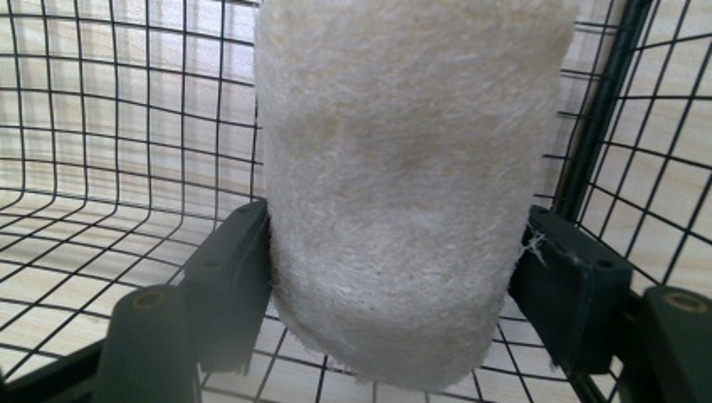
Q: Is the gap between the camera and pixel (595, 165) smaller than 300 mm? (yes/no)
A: yes
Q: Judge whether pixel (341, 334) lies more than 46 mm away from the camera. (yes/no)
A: yes
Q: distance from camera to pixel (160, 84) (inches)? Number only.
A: 5.0
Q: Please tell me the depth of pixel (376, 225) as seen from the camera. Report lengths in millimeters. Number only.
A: 64
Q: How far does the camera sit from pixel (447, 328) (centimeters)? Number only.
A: 7.2
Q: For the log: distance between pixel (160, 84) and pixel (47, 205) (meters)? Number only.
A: 0.071
